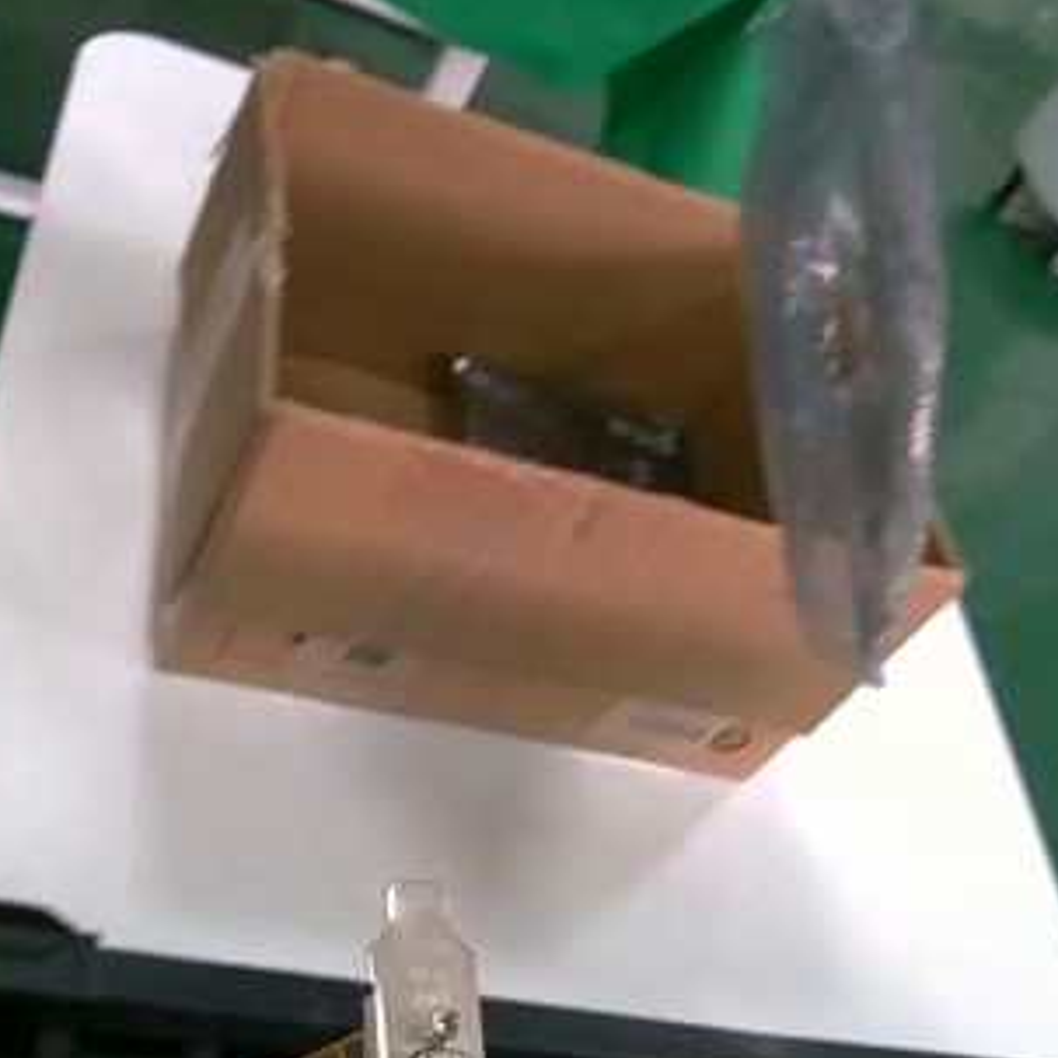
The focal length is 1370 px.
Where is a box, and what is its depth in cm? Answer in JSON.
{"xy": [361, 560], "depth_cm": 55.2}
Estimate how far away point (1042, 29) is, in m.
4.206
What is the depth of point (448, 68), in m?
1.650
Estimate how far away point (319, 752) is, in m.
0.611
